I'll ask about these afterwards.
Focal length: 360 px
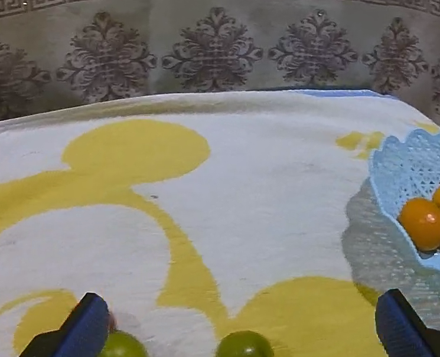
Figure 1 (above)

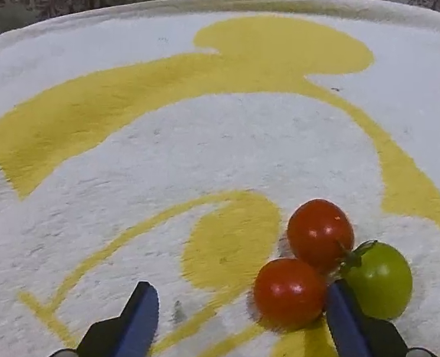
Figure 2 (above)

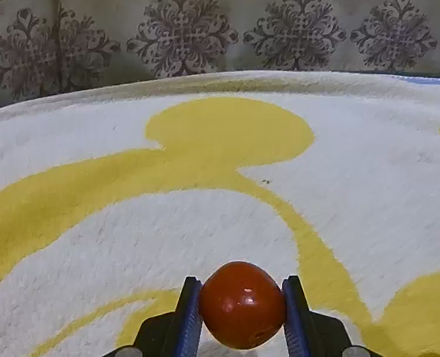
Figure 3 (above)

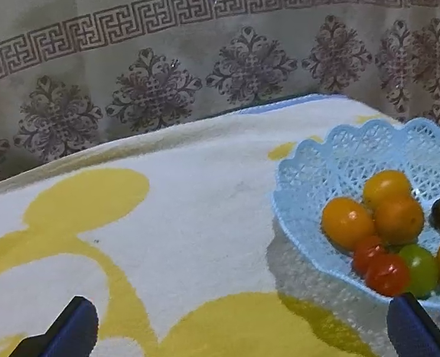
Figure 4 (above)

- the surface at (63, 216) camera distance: 14 inches
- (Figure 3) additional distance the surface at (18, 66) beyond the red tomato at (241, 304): 12 inches
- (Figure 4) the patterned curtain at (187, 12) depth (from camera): 19 inches
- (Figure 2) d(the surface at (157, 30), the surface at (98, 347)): 12 inches
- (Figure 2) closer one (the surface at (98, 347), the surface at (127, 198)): The surface at (98, 347)
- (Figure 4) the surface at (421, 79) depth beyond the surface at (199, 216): 10 inches
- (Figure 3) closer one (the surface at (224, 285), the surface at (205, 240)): The surface at (224, 285)
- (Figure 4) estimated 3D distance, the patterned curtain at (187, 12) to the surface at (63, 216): 13 inches
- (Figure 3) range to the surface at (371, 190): 10 inches
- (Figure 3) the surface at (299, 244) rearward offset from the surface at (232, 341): 5 inches
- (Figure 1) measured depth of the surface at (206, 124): 16 inches
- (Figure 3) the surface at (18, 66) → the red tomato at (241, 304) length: 18 inches
